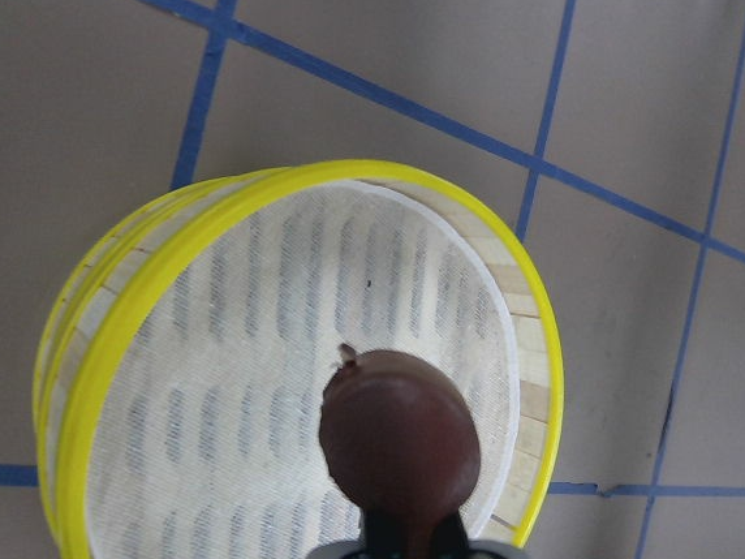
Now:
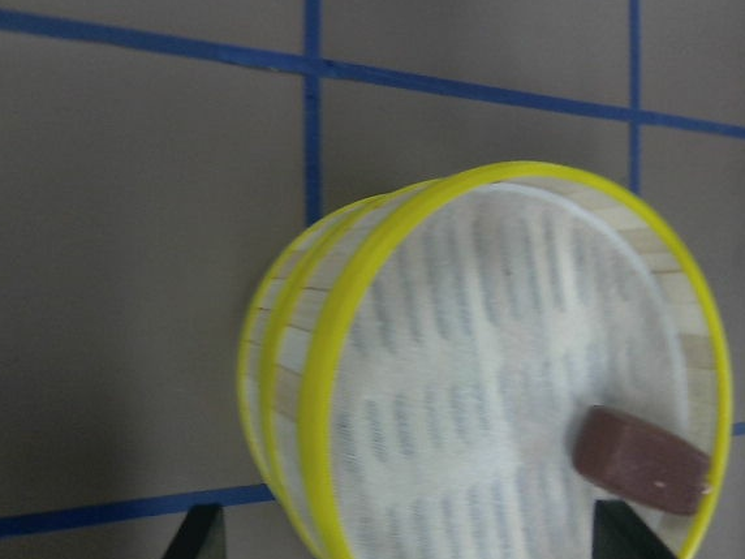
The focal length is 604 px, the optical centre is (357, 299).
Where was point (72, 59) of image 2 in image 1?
out of view
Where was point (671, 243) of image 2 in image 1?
[535, 291]
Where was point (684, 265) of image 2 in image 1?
[541, 311]
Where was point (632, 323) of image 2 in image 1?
[482, 365]
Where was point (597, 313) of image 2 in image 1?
[449, 346]
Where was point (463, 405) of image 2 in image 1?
[286, 415]
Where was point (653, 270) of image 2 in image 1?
[512, 312]
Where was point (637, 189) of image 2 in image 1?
[523, 235]
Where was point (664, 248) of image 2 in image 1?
[527, 295]
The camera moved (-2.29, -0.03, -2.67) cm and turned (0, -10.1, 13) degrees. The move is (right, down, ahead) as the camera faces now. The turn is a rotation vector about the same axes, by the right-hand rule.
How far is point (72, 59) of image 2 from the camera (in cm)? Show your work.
Match in image 1: out of view, so can't triangulate
Estimated depth ≈ 29.5 cm
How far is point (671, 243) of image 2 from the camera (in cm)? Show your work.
Match in image 1: (535, 291)
Lens distortion: small
With the camera's turn undone = (535, 291) rotated by (0, 10.1, -13) degrees = (650, 235)
Disparity in x = 650 - 671 = -21 px
Pixels from centre = 650 - 357 = 293 px
Depth = (focal length * move right - pixels from centre * move ahead) / disparity = (604 * (-2.29) - 293 * (-2.67)) / (-21) = (-1383.16 - (-782.31)) / (-21) = -600.85 / (-21) = 28.6 cm
